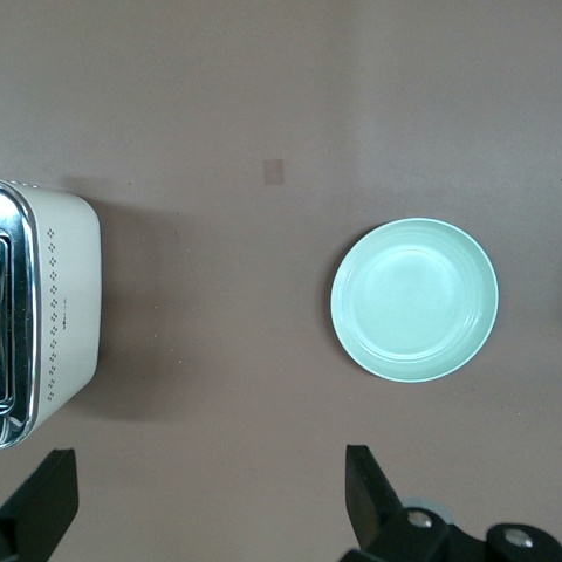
| alignment offset from the gripper's centerline to the pale mint-green plate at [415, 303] | 0.221 meters right; 0.006 meters up |
| TCP to the pale mint-green plate along tool axis | 0.392 meters |
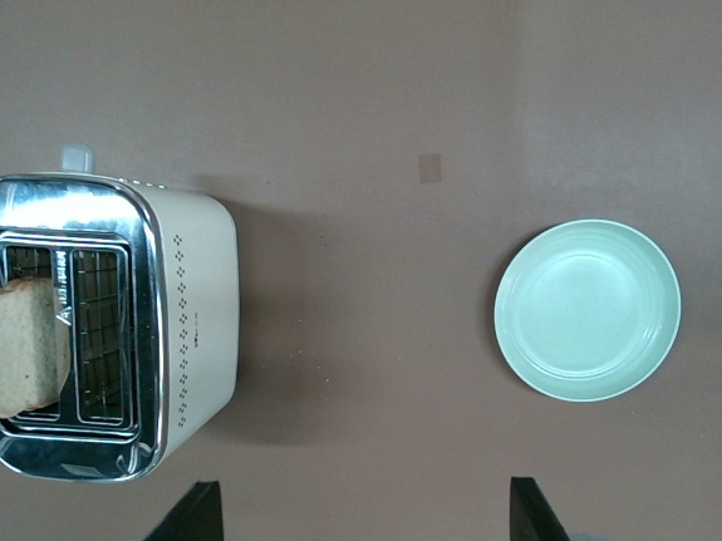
| alignment offset from the gripper's centerline to the bread slice | 0.275 meters left; 0.018 meters up |
| TCP to the pale mint-green plate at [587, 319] along tool axis | 0.374 meters |
